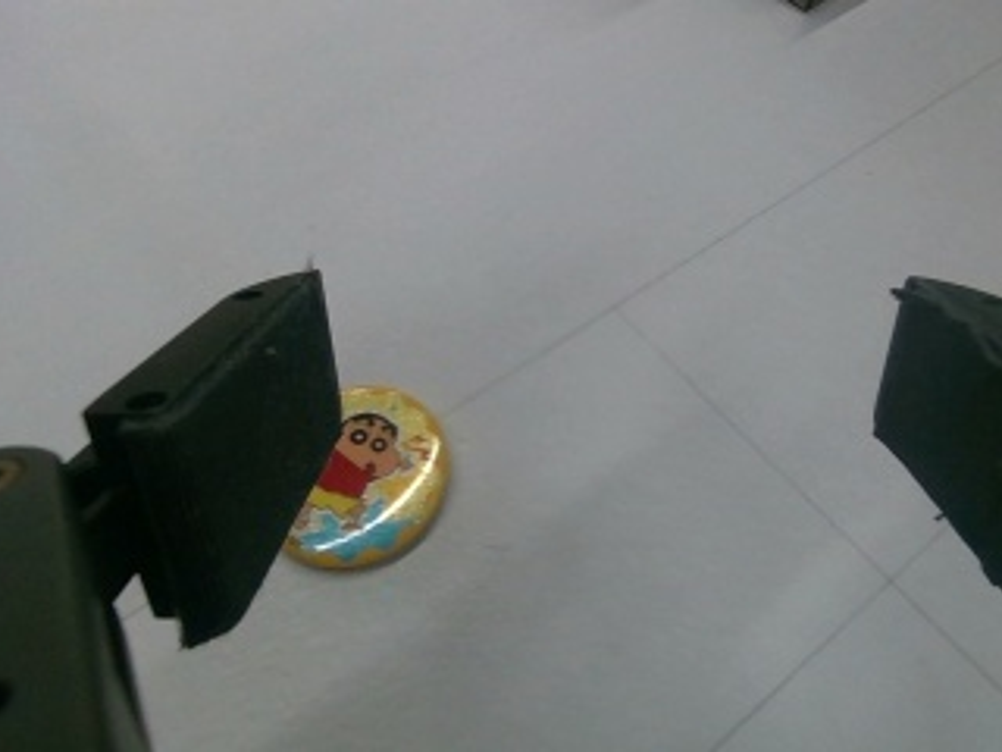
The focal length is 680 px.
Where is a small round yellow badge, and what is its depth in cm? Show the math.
Pixel: (367, 515)
Edges: (346, 568), (412, 395)
Apparent span = √((412 - 346)² + (568 - 395)²) = 185 px
Physical span ≈ 4.2 cm
Distance = focal length × physical span / apparent span = 680 × 4.2 / 185 = 15.4 cm
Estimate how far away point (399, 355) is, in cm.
17.6
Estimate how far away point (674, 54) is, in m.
0.24
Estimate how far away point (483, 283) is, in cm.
18.8
